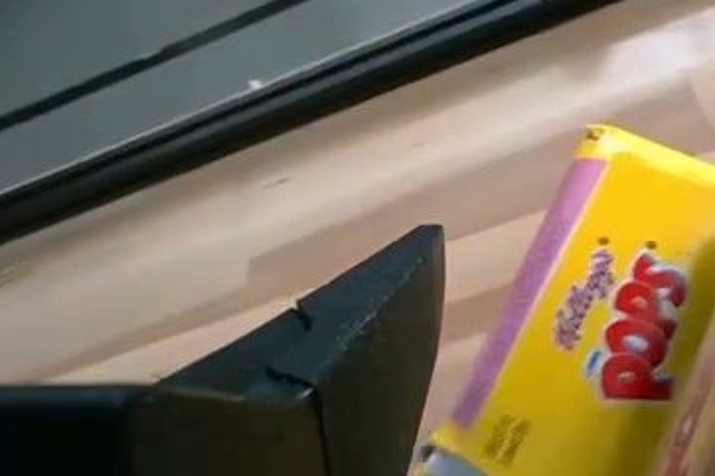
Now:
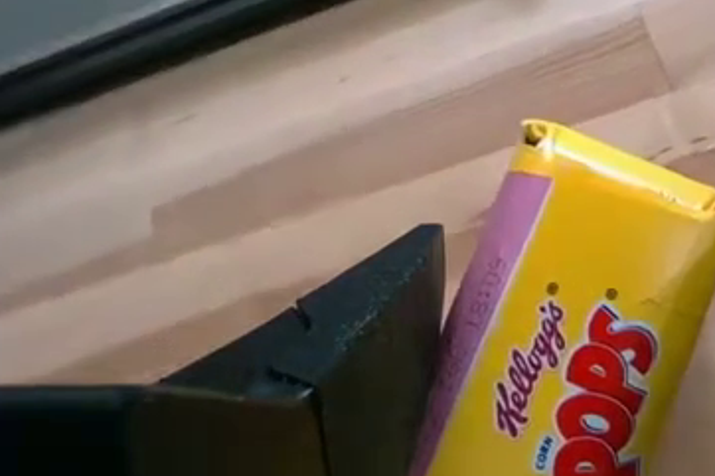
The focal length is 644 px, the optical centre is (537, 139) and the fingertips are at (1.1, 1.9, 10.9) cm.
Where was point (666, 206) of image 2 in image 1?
[700, 183]
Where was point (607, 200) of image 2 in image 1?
[651, 176]
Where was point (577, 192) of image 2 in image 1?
[627, 171]
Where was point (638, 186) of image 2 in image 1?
[678, 170]
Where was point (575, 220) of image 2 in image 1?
[625, 191]
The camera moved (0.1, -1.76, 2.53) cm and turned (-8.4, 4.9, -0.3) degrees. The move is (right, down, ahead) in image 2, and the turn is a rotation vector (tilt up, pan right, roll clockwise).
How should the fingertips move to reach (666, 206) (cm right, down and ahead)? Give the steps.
Match in image 1: (700, 183)
Lens distortion: small
Corrected for the turn = (700, 183) rotated by (8.4, -4.9, 0.3) degrees = (643, 89)
Parallax in y = 89 - 206 = -117 px
Pixels from centre = 89 - 139 = -50 px
Depth = (focal length * move down - pixels from centre * move ahead) / parallax = (644 * (-1.76) - (-50) * 2.53) / (-117) = (-1133.44 - (-126.5)) / (-117) = -1006.94 / (-117) = 8.6 cm
Right of the camera = (x - centre x) * depth / focal length = (666 - 537) * 8.6 / 644 = 1.7 cm
Down from the camera = (y - centre y) * depth / focal length = (206 - 139) * 8.6 / 644 = 0.9 cm
From the fingertips = (right, down, depth) - fingertips = (1.7, 0.9, 8.6) - (1.1, 1.9, 10.9) = (0.6, -1.0, -2.3) cm
Between the fingers? maybe
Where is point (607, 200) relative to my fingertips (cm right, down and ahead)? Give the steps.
Match in image 1: (651, 176)
Lens distortion: small
Corrected for the turn = (651, 176) rotated by (8.4, -4.9, 0.3) degrees = (595, 82)
Parallax in y = 82 - 200 = -118 px
Pixels from centre = 82 - 139 = -57 px
Depth = (focal length * move down - pixels from centre * move ahead) / parallax = (644 * (-1.76) - (-57) * 2.53) / (-118) = (-1133.44 - (-144.21)) / (-118) = -989.23 / (-118) = 8.4 cm
Right of the camera = (x - centre x) * depth / focal length = (607 - 537) * 8.4 / 644 = 0.9 cm
Down from the camera = (y - centre y) * depth / focal length = (200 - 139) * 8.4 / 644 = 0.8 cm
From the fingertips = (right, down, depth) - fingertips = (0.9, 0.8, 8.4) - (1.1, 1.9, 10.9) = (-0.2, -1.1, -2.5) cm
Between the fingers? no
